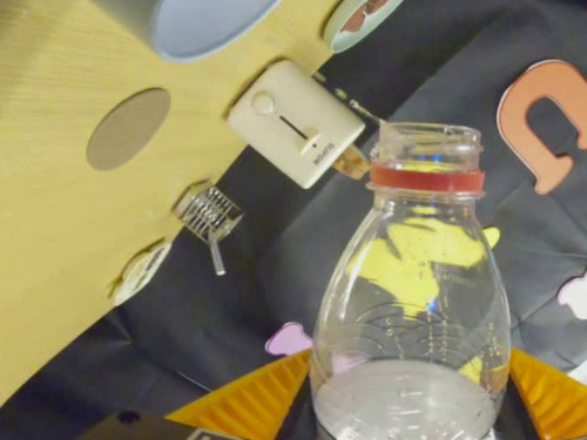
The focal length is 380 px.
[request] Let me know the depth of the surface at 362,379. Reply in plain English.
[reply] Close to 0.10 meters.
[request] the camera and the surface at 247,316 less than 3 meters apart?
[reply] Yes
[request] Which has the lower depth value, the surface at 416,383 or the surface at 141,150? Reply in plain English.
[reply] The surface at 416,383, it seems.
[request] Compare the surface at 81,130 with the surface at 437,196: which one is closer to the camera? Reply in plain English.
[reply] Should be the surface at 437,196.
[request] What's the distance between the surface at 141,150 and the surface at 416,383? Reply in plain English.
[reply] Roughly 0.41 meters in a straight line.
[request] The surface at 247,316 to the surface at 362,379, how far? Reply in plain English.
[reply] Straight line: 1.01 meters.
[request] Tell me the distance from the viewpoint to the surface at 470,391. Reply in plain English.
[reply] Around 0.09 meters.
